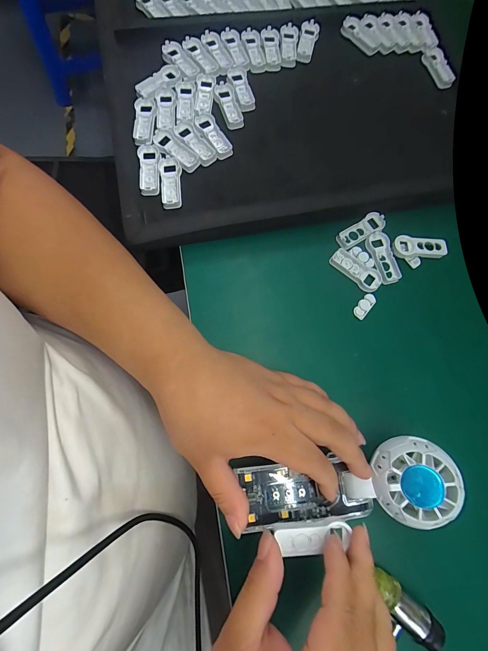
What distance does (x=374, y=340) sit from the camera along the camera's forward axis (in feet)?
1.147

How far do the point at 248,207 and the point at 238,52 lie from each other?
0.217 m

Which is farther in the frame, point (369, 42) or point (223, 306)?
point (369, 42)

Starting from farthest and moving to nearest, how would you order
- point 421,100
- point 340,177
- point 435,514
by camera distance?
point 421,100 → point 340,177 → point 435,514

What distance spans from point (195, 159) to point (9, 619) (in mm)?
364

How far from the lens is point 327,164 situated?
1.064ft

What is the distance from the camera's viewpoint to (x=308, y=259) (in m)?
0.323

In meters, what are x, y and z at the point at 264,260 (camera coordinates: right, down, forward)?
(0.021, -0.067, 0.319)

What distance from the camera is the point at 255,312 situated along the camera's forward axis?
0.326 m

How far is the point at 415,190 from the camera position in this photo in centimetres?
32.1

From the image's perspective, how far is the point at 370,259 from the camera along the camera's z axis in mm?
328

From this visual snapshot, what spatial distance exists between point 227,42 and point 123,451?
457 millimetres

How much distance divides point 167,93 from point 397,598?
1.700 feet

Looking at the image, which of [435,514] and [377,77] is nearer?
[435,514]

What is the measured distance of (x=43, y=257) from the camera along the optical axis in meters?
0.242

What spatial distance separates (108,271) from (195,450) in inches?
6.07

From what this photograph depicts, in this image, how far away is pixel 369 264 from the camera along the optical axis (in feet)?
1.070

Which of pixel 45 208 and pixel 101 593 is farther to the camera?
pixel 45 208

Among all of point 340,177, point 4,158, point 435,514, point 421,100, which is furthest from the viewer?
point 421,100

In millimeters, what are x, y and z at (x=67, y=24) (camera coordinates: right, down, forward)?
(-675, -1146, 1184)

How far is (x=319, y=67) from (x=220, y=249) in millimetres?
264

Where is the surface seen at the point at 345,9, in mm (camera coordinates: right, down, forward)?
(126, -392, 385)

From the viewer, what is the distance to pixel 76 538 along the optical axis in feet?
0.699
